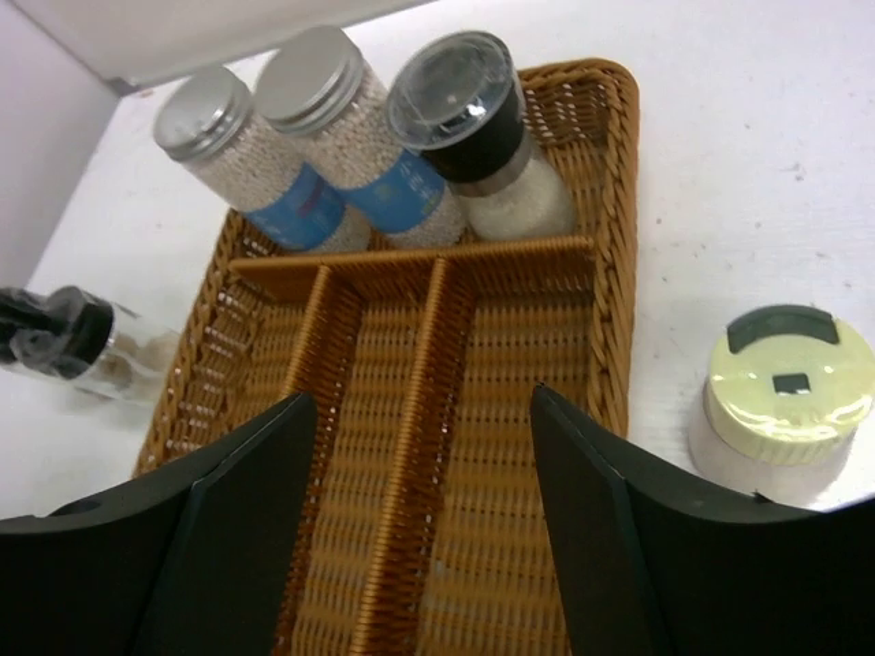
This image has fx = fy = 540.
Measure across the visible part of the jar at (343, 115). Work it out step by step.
Real size ≈ 15.1 cm
Opposite edges: (279, 51), (461, 232)
Apparent size = √((461 - 279)² + (232 - 51)²) = 257 px
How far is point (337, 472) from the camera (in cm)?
34.0
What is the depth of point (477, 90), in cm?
22.9
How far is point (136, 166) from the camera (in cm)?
63.1
